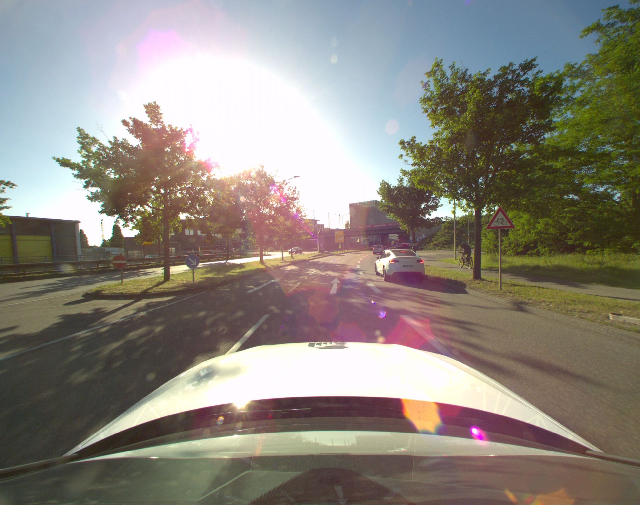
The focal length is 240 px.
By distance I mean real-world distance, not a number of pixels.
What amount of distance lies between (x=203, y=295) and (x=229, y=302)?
1.80 meters

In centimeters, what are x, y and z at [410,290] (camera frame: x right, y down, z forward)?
(330, 150, 916)

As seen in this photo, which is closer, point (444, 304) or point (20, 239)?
point (444, 304)

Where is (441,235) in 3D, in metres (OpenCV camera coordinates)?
(28.00, -3.77, 57.35)

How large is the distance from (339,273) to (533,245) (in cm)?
1815

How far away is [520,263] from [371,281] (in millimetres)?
10686

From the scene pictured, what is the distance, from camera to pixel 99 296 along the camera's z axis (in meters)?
8.23

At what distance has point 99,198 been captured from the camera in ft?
28.3

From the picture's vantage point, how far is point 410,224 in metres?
20.3

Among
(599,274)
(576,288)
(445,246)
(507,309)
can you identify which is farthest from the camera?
(445,246)

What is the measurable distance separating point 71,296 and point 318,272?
12.1 metres

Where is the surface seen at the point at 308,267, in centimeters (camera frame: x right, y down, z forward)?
(-139, 143, 2048)

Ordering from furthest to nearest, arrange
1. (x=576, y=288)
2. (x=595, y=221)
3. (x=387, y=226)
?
1. (x=387, y=226)
2. (x=595, y=221)
3. (x=576, y=288)

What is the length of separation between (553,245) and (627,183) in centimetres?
576

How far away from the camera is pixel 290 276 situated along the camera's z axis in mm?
14555

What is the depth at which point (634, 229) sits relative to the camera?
12223mm

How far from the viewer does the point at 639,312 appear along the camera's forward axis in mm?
5056

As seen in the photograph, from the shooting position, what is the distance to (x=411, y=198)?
60.1 ft

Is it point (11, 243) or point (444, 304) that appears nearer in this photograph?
point (444, 304)

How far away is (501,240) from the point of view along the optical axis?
81.0 feet

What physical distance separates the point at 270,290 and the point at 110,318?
476 centimetres

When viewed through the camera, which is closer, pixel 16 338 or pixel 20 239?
pixel 16 338

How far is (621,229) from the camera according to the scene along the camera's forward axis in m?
12.6
